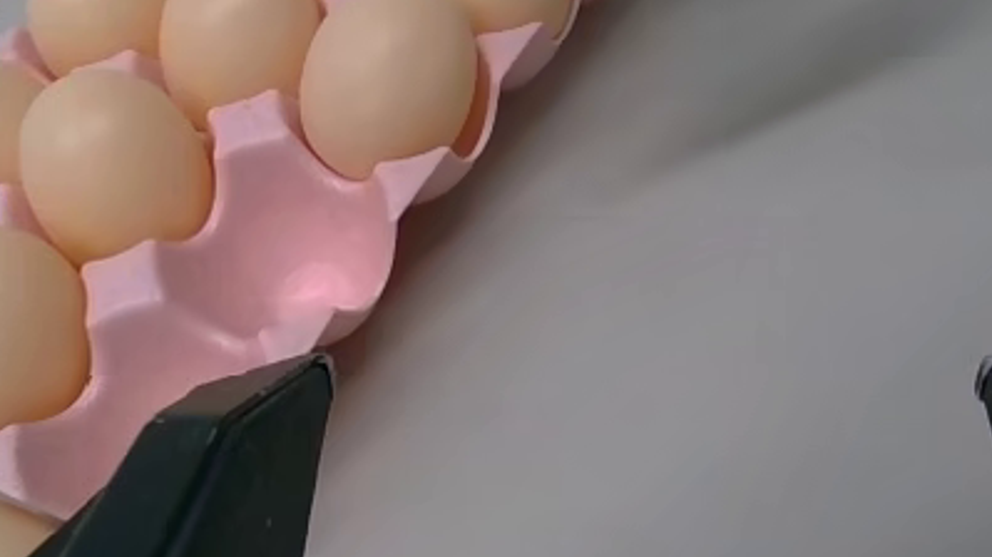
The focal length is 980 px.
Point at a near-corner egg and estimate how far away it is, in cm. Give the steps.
Pixel: (391, 75)
Edge pixels: (299, 105), (474, 40)
Apparent size = √((474 − 299)² + (105 − 40)²) = 187 px
Actual size ≈ 4.1 cm
Depth = focal length × actual size ÷ apparent size = 980 × 4.1 ÷ 187 = 21.5 cm
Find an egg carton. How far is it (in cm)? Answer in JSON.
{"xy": [284, 267], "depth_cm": 21.3}
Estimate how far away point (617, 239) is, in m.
0.231
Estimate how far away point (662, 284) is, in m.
0.222
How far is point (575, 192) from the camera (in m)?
0.243
